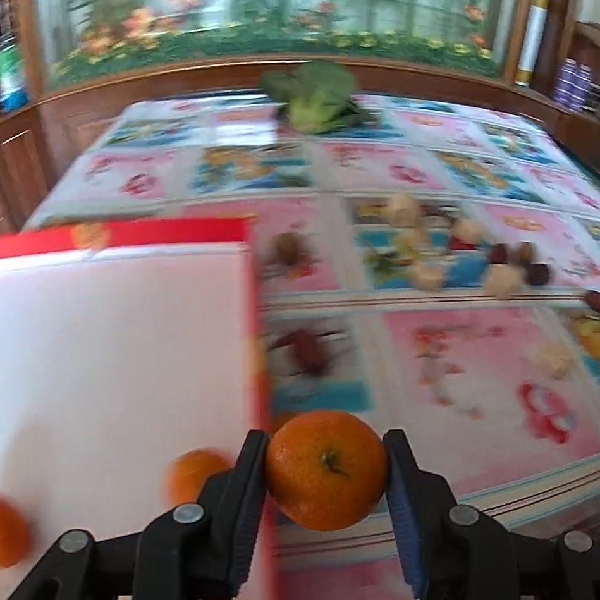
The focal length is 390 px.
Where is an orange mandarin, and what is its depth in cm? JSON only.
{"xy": [326, 477], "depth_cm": 9.4}
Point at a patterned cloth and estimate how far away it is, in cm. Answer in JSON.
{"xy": [486, 409], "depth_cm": 20.6}
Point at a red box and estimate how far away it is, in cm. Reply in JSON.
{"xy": [250, 333], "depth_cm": 19.7}
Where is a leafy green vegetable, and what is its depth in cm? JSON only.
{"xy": [315, 96], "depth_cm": 42.0}
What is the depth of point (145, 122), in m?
0.477
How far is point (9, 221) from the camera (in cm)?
106.0
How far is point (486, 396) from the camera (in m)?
0.213
